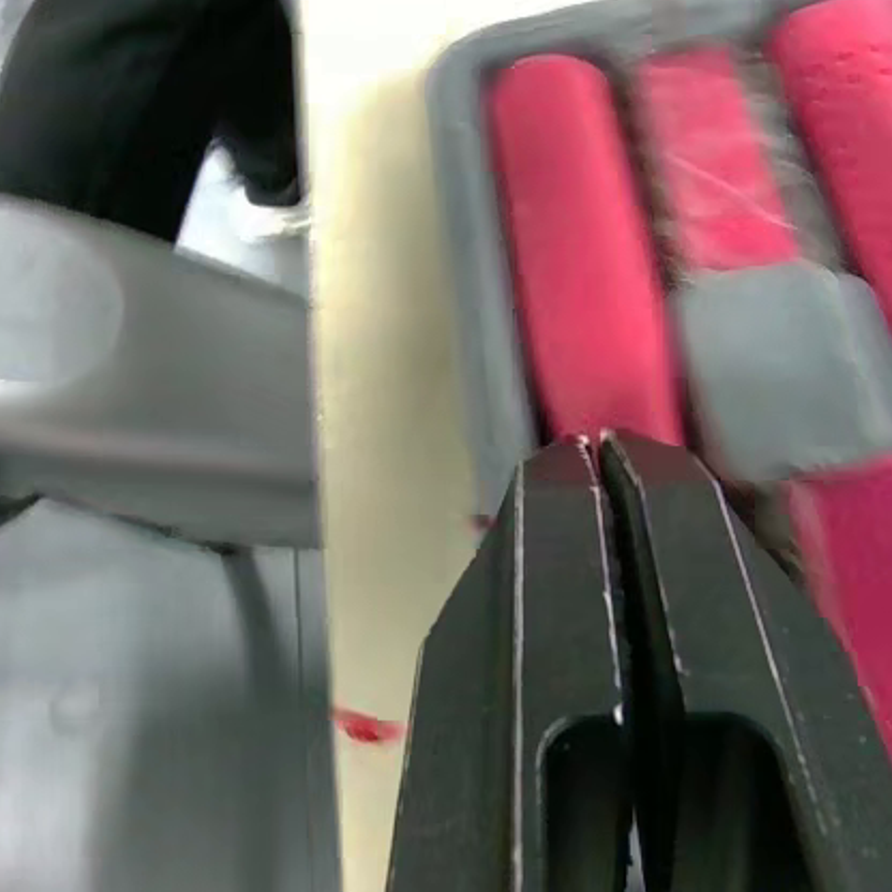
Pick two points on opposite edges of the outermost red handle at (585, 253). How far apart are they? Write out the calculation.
Physical span ≈ 2.1 cm
Edge pixels: (511, 267), (652, 241)
Span in pixels = √((652 − 511)² + (267 − 241)²) = 143 px
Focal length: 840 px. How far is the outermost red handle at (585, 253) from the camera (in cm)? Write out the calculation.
Depth = focal length × physical span / span in pixels = 840 × 2.1 / 143 = 12.3 cm
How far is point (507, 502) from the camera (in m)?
0.08
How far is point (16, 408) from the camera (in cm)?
23.3
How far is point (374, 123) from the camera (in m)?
0.17
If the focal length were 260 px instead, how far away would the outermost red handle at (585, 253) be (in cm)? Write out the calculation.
Depth = focal length × physical span / span in pixels = 260 × 2.1 / 143 = 3.8 cm
